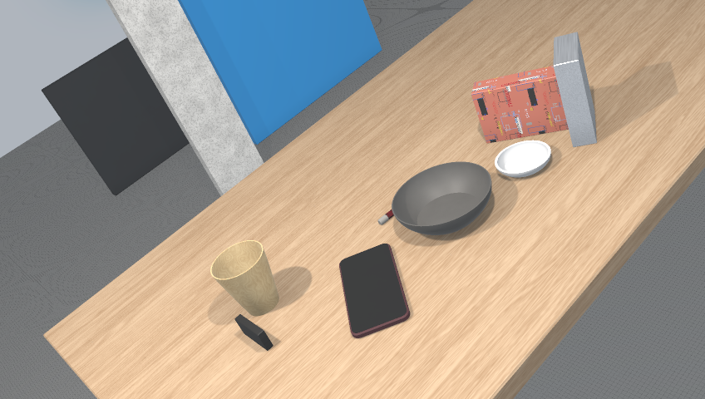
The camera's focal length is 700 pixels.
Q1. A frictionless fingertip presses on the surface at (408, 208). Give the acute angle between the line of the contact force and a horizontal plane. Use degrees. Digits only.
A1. 41

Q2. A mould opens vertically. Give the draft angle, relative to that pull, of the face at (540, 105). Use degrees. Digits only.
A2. 0

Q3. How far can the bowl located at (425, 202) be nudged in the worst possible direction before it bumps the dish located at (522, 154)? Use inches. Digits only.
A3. 1.1

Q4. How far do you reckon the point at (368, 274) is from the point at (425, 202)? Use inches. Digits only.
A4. 5.9

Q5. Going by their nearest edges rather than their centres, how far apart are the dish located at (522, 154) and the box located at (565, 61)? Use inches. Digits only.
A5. 1.2

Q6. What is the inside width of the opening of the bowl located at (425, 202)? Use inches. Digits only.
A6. 5.3

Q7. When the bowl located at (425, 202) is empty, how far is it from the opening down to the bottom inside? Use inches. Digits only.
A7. 1.4

